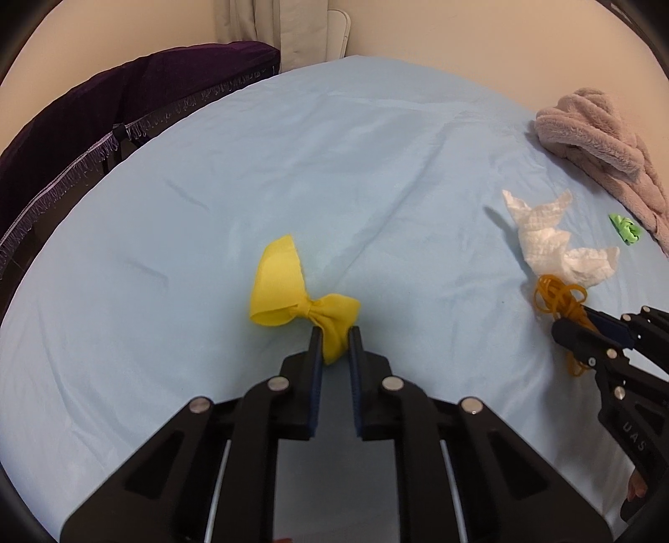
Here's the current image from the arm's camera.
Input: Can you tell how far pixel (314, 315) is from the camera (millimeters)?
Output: 124
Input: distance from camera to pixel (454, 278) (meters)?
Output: 0.147
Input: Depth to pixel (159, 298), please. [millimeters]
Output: 137
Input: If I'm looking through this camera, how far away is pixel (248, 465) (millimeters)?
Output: 45
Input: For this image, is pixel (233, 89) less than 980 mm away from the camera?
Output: yes
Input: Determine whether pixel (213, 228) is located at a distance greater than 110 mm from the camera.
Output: yes
